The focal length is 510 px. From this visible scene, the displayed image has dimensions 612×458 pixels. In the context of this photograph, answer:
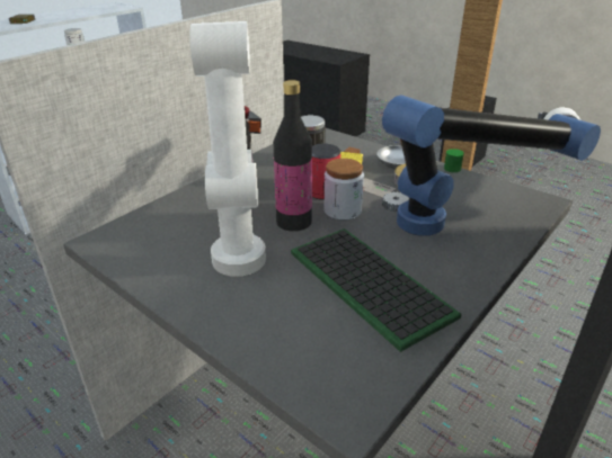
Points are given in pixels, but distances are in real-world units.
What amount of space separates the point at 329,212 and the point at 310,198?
0.069 metres

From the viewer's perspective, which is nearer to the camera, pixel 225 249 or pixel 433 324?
pixel 433 324

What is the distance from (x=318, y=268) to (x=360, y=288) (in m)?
0.092

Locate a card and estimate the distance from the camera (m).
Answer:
(377, 188), 1.204 m

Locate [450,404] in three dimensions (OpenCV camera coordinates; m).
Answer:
(0.447, 0.546, 1.637)

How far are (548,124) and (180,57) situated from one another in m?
0.836

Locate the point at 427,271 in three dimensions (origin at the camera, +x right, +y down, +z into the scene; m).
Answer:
(0.220, 0.077, 0.945)

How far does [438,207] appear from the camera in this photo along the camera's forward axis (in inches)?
40.10

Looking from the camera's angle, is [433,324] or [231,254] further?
[231,254]

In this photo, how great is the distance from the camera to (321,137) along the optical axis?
126.9cm

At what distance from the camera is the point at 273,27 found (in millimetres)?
1442

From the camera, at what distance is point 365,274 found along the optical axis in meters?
0.916

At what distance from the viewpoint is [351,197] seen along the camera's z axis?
105.4 centimetres

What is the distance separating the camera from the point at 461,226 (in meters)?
1.068

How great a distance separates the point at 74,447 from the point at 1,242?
1317 millimetres

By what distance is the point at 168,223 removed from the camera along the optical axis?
1083mm

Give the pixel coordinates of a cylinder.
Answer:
[453,160]

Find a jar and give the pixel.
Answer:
(344, 189)

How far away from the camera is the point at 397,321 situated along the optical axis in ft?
2.668
